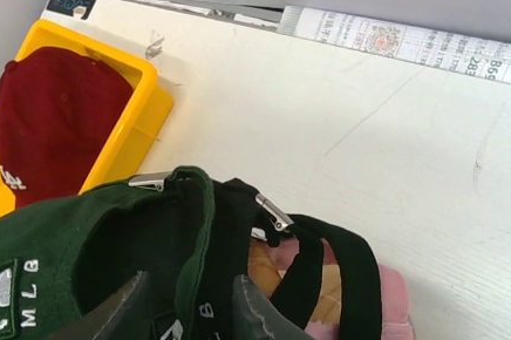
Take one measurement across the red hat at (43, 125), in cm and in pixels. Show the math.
True size ~ 16.9 cm
Opposite edges: (10, 186), (81, 56)
Size in the image = sqrt((81 - 10)**2 + (186 - 56)**2) = 148 px
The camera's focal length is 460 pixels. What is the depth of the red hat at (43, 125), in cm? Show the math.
Distance from the camera = focal length * true size / size in the image = 460 * 16.9 / 148 = 52.5 cm
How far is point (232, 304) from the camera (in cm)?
15.5
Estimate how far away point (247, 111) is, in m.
0.463
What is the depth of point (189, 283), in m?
0.157
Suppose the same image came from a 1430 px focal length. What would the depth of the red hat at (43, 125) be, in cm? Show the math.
Distance from the camera = focal length * true size / size in the image = 1430 * 16.9 / 148 = 163.3 cm
